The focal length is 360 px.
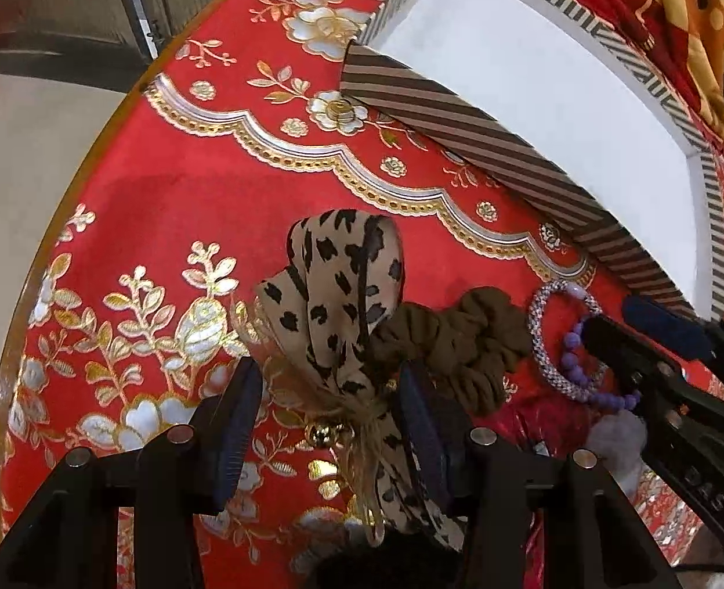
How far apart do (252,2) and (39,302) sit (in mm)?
194

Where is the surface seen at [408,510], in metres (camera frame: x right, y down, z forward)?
(0.020, 0.085, 0.123)

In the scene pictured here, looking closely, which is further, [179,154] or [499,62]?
[499,62]

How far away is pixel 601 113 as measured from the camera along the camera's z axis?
0.209m

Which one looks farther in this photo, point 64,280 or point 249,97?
point 249,97

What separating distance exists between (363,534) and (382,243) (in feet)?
0.413

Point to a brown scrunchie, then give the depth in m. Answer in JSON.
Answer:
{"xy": [473, 344], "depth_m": 0.136}

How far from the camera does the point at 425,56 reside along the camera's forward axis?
0.579 ft

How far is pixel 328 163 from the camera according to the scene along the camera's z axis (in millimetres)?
154

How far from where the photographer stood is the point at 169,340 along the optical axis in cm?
12.8

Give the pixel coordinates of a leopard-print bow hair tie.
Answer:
(339,282)

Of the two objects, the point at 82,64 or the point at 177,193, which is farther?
the point at 82,64

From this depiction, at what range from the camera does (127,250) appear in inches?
4.92

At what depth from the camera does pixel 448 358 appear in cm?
13.0

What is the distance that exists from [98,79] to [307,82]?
4.522 feet

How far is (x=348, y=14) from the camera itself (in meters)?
0.173

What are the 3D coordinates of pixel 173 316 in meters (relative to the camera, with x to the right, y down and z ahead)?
(-0.075, 0.009, 0.130)

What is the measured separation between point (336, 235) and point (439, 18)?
8.06 inches

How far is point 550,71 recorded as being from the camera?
0.664ft
